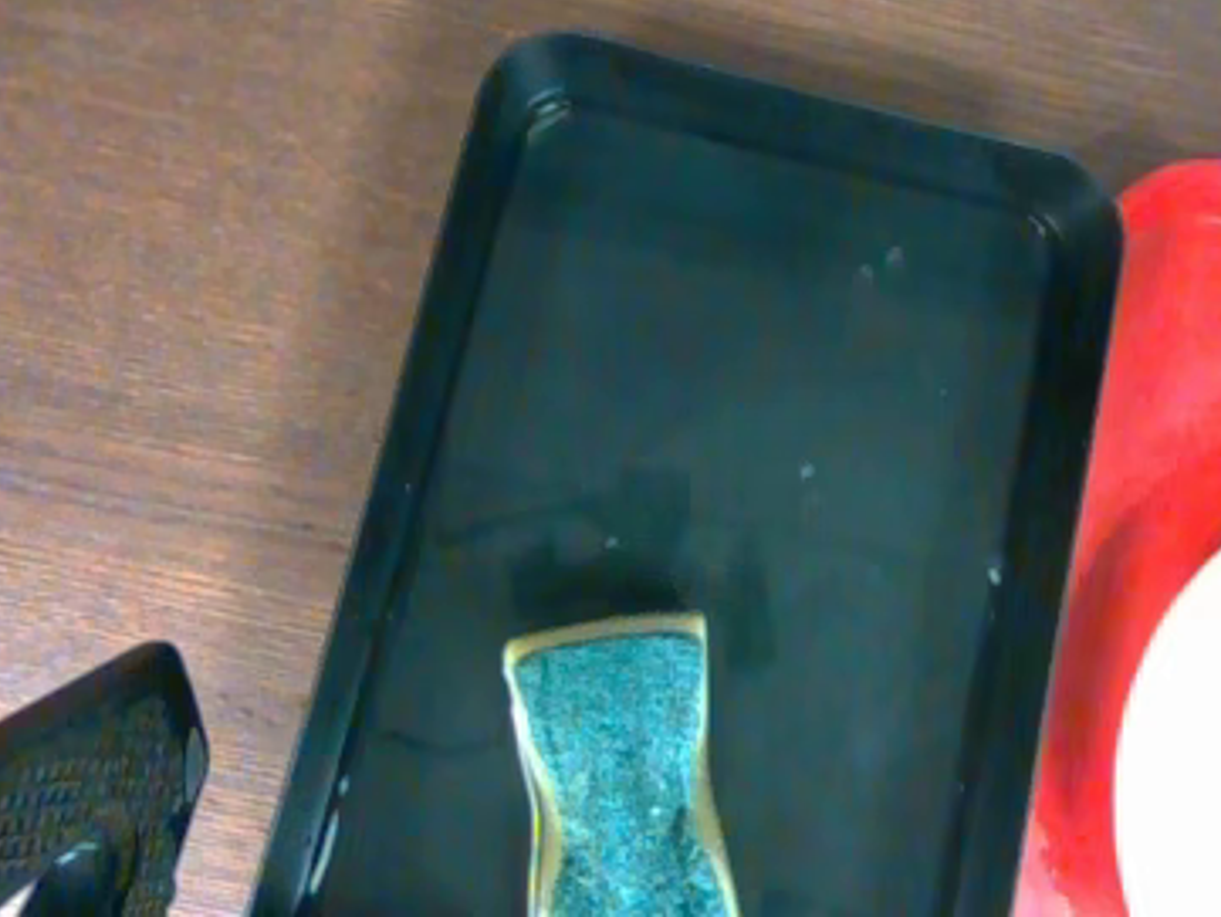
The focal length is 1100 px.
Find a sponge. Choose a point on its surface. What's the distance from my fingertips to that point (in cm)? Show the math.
Where the fingertips would meet: at (738, 699), depth: about 9.5 cm
Sponge: at (603, 678), depth: about 28.9 cm
Ahead = object depth - fingertip depth = 28.9 - 9.5 = 19.4 cm
Right of the fingertips: about -3.8 cm
Down from the fingertips: about 6.3 cm
Straight-line distance = sqrt(ahead^2 + right^2 + down^2) = sqrt(19.4^2 + (-3.8)^2 + 6.3^2) = 20.7 cm
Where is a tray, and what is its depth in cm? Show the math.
Position in the image: (755, 360)
Edge pixels: (380, 464), (1052, 635)
Apparent span = sqrt((1052 - 380)^2 + (635 - 464)^2) = 693 px
Physical span: about 19.2 cm
Depth = focal length * physical span / apparent span = 1100 * 19.2 / 693 = 30.5 cm
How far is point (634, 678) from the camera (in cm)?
29.1
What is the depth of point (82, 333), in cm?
32.3
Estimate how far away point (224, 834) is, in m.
0.30
